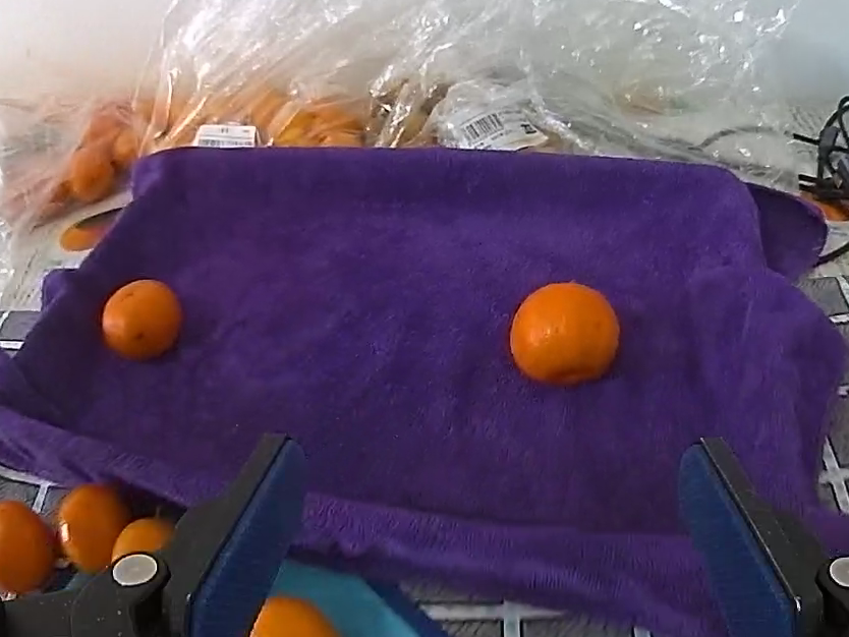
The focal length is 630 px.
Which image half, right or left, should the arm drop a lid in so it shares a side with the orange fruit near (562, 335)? right
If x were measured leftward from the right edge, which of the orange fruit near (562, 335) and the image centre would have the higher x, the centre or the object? the centre
